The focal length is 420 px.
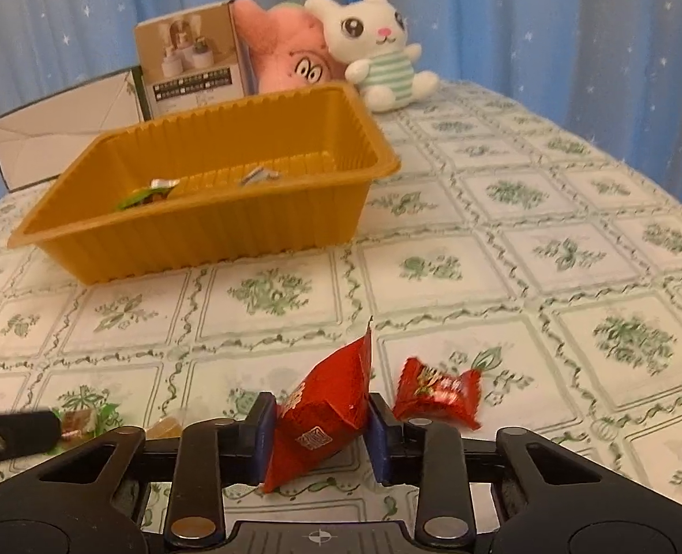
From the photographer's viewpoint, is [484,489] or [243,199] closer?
[484,489]

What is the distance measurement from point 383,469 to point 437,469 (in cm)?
2.2

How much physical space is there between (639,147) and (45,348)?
3.371ft

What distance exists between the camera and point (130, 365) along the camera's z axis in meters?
0.222

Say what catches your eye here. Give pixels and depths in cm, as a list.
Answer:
- red snack packet (323,409): 12.2 cm
- small red candy (439,392): 17.0 cm

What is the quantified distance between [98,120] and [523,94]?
2.482 ft

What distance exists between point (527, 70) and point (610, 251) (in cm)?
62.8

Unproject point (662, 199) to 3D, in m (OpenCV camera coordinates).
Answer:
(0.301, -0.076, 0.317)

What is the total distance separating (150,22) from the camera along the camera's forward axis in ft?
1.500

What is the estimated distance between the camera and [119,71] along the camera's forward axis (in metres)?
0.473

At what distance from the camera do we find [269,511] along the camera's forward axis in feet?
0.494

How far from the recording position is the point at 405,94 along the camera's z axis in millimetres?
532

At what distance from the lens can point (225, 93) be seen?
1.737ft

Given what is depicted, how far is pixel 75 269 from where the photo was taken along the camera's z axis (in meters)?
0.278

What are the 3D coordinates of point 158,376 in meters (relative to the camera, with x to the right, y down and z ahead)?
(-0.098, 0.053, 0.214)

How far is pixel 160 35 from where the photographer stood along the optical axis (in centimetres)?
46.9

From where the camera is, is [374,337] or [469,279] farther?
[469,279]

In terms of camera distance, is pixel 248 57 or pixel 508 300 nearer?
pixel 508 300
